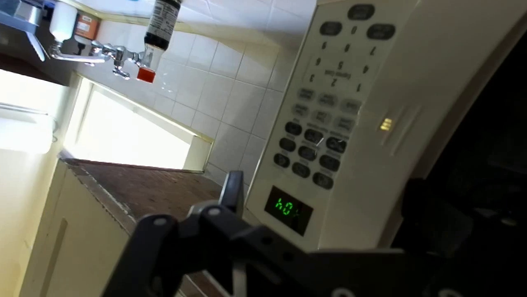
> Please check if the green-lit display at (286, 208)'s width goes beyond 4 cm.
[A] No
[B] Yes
A
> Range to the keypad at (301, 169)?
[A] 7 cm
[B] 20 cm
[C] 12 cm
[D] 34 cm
B
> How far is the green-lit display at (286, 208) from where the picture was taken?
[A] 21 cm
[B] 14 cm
A
